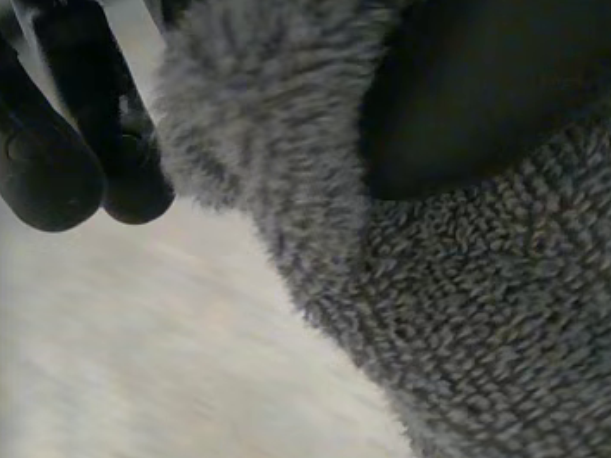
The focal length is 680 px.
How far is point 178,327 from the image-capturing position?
922mm

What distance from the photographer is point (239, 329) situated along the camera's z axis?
89.9 centimetres

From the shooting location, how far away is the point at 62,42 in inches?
5.24

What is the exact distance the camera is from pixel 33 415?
91.9 cm

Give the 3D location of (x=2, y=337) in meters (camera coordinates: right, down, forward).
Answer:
(-0.455, 0.164, 0.981)

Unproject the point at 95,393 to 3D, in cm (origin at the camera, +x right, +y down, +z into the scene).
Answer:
(-28.9, 22.7, 91.2)

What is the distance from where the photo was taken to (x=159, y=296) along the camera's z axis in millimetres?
947

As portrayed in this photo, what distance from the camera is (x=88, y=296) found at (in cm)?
97.6

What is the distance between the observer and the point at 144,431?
0.873m

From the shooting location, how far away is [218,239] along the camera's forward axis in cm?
96.5

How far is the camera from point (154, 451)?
0.860m
